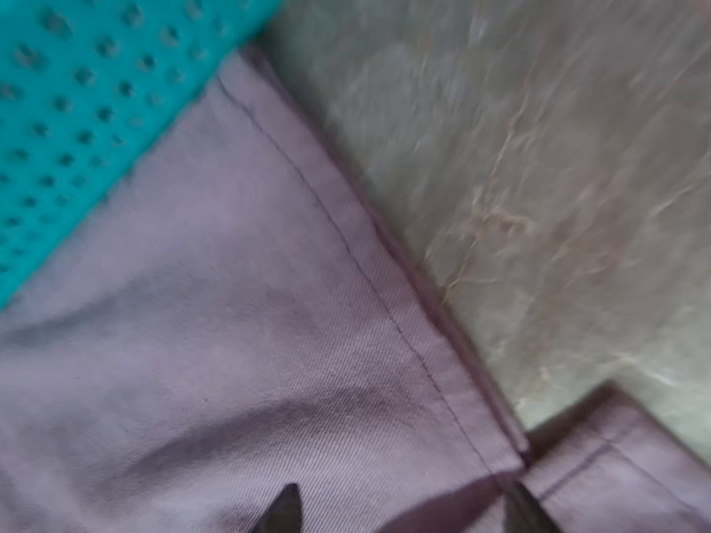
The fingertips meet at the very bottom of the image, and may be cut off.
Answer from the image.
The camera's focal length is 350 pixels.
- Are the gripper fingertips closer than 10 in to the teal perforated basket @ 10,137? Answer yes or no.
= yes
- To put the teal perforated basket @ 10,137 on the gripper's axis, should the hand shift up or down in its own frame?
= up
